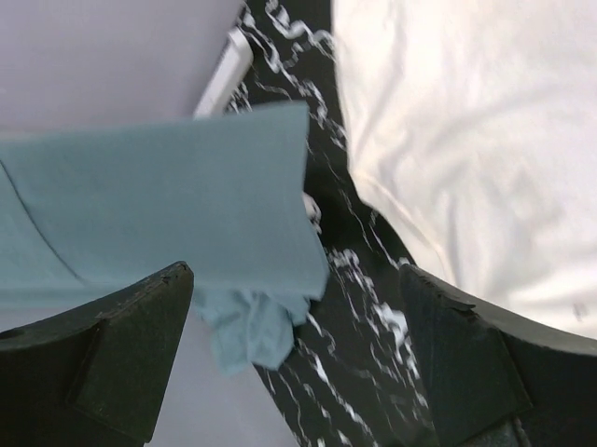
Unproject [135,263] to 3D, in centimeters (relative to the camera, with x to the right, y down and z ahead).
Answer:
(-10.0, 2.2, 22.1)

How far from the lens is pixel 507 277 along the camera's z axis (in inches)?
11.19

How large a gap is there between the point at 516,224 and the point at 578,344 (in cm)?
23.4

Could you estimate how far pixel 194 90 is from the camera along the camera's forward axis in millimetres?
521

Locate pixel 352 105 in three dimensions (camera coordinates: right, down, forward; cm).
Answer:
(5.3, -12.2, 36.5)

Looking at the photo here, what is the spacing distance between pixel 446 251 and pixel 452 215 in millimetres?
32

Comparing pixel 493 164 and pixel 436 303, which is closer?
pixel 436 303

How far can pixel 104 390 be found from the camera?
0.08 m

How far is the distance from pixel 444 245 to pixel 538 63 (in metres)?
0.15

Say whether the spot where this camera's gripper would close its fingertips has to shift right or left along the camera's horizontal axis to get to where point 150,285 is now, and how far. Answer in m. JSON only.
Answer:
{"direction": "left", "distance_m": 0.045}

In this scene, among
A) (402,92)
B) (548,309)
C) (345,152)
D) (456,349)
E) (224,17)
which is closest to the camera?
(456,349)

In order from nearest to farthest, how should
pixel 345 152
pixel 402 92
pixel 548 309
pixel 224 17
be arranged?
pixel 548 309 < pixel 402 92 < pixel 345 152 < pixel 224 17

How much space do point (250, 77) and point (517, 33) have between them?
30.6cm

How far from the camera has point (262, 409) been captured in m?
0.52

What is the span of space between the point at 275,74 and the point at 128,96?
0.639 feet

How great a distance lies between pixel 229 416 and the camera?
20.11 inches

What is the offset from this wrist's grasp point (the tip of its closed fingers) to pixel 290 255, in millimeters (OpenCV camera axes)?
(-6, 5, 158)

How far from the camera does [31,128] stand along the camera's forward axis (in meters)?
0.42

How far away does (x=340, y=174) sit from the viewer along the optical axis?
1.281ft

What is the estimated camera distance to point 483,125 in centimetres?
29.0

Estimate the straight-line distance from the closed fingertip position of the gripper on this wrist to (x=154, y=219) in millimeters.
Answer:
118

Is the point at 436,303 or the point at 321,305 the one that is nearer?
the point at 436,303

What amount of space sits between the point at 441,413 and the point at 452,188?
0.776 ft

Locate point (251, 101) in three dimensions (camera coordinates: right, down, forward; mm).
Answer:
(-63, -164, 471)

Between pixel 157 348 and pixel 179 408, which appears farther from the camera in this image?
pixel 179 408

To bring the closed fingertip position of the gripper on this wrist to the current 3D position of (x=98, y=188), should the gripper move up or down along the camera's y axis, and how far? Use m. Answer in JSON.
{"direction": "up", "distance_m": 0.040}

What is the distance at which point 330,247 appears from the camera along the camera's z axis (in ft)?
1.34
